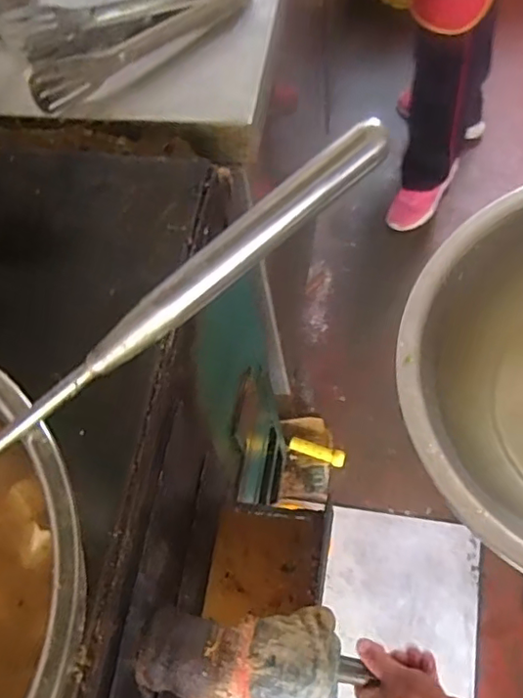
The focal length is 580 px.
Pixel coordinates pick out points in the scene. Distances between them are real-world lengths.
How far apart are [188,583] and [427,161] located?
1.443 meters

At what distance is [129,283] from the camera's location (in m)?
0.441

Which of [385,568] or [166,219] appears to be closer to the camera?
[166,219]

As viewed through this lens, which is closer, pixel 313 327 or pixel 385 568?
pixel 385 568

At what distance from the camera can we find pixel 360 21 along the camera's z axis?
1.858m

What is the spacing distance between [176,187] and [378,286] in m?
1.130

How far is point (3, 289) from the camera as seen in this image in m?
0.454

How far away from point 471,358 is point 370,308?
3.483 feet

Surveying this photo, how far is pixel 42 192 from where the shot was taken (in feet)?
1.616

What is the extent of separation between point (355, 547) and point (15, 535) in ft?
3.470

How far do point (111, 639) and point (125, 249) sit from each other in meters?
0.277

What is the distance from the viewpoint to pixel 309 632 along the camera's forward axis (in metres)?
0.387

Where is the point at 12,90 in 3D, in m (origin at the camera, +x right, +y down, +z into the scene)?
(-0.253, -0.258, 0.646)

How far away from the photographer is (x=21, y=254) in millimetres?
468

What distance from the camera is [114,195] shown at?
0.483 m

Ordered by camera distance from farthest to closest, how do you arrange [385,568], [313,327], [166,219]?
[313,327] → [385,568] → [166,219]

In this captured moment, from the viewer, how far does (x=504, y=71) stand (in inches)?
68.60

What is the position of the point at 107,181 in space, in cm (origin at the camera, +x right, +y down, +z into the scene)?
(-12.0, -12.8, 48.7)

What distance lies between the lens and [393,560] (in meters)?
1.216

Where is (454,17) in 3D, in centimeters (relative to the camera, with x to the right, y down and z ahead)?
(38.8, -64.7, 122.7)

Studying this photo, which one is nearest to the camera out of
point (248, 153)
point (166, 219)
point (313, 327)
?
point (166, 219)

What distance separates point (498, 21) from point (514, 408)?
172.2 centimetres
